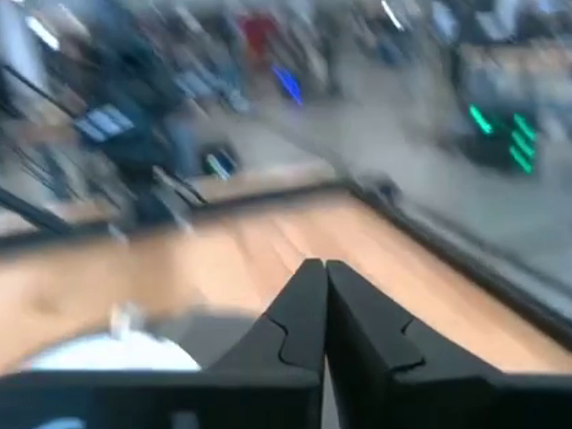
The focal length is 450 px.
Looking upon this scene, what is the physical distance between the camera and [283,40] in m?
3.889

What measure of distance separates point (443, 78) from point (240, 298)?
3716mm

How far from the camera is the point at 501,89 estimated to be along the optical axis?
338.3cm

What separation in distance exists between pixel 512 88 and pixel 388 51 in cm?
119.3

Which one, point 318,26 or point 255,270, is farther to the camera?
point 318,26

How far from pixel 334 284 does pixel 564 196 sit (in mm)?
3394

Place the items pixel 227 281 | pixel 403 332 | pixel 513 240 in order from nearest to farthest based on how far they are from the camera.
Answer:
pixel 403 332, pixel 227 281, pixel 513 240

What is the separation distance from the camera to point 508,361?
0.451m

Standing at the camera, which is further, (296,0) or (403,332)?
(296,0)

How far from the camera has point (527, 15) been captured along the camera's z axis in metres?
3.219

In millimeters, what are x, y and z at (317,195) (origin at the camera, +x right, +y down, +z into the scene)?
(62, -38, 876)

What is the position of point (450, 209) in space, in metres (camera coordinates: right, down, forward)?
(1.058, -0.037, 2.850)

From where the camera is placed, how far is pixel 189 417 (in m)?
0.033

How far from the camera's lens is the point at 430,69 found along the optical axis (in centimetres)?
388.1

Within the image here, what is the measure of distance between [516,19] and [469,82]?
54.1 centimetres

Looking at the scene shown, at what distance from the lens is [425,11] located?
383.0cm

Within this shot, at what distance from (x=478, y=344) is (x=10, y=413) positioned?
1.687ft

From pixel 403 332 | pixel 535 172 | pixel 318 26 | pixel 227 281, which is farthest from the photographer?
pixel 318 26

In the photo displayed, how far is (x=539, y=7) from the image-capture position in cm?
314.7

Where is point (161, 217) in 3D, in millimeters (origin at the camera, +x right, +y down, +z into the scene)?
(-216, 4, 763)

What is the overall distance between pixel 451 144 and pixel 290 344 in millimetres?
3927

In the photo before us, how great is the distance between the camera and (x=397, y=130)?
13.309ft
